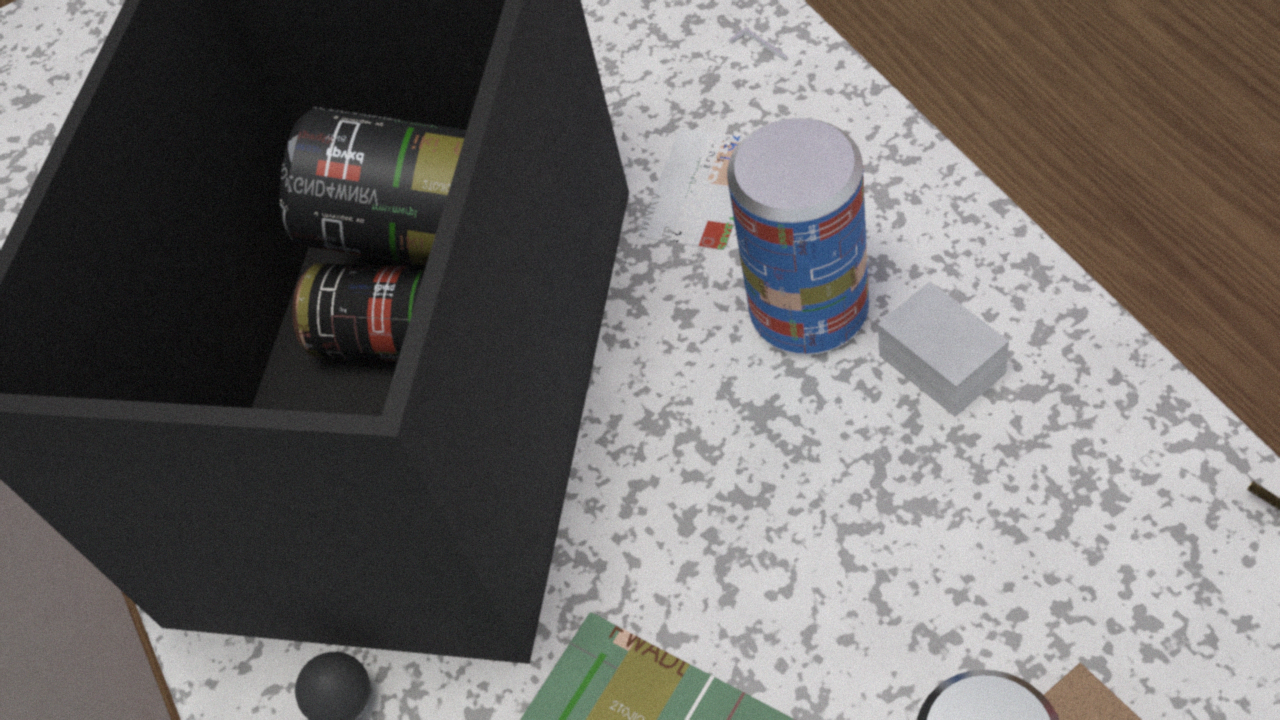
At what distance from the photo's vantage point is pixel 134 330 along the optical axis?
693mm

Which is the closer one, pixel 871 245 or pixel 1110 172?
pixel 871 245

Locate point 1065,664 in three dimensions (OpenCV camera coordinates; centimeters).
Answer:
(19.6, 14.0, 65.9)

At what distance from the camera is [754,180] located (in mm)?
690

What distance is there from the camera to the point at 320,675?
26.61 inches

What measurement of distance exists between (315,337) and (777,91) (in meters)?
0.321

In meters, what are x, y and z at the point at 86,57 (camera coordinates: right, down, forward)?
(-0.391, -0.214, 1.010)

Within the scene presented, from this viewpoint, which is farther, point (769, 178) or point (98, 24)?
point (98, 24)

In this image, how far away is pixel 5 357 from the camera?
1.969ft

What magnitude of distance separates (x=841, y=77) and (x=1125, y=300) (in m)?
0.812

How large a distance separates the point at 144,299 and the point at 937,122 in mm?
1252

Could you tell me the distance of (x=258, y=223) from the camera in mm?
809

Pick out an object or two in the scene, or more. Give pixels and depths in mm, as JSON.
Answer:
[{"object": "card", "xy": [693, 192], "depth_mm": 851}, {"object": "ball", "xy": [332, 687], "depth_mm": 674}]

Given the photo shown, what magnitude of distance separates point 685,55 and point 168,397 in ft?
1.290

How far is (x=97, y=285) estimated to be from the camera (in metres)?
0.662

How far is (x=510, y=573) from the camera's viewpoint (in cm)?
66.3

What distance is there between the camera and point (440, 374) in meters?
0.562

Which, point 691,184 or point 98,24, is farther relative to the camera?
point 98,24
